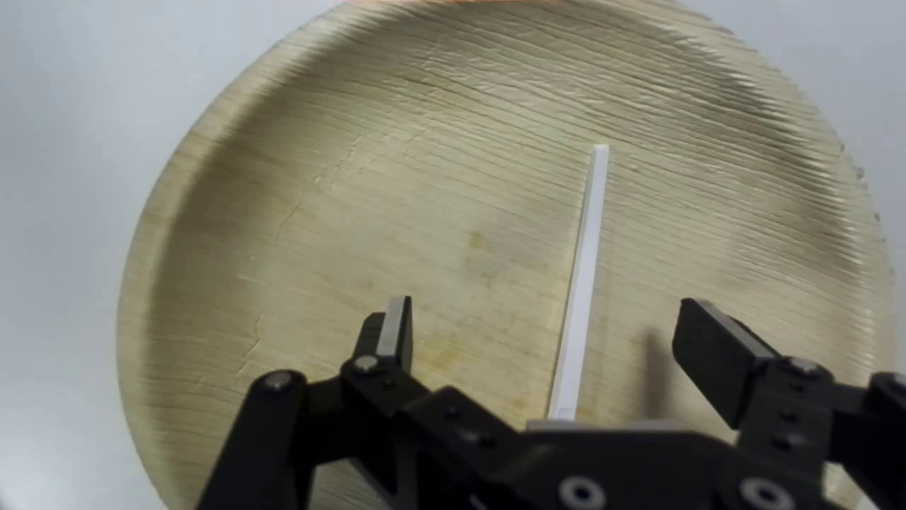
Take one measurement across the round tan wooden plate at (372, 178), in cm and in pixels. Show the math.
Actual size: about 22.8 cm
Edge pixels: (125, 274), (860, 178)
Size in pixels = sqrt((860 - 125)^2 + (274 - 178)^2) = 741 px
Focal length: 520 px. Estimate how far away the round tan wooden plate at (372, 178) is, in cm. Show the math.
Depth = focal length * actual size / size in pixels = 520 * 22.8 / 741 = 16.0 cm
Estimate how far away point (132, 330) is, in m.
0.158
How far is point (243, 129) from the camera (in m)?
0.155
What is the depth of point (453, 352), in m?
0.190
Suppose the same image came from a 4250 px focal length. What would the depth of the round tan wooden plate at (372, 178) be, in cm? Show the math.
Depth = focal length * actual size / size in pixels = 4250 * 22.8 / 741 = 130.8 cm
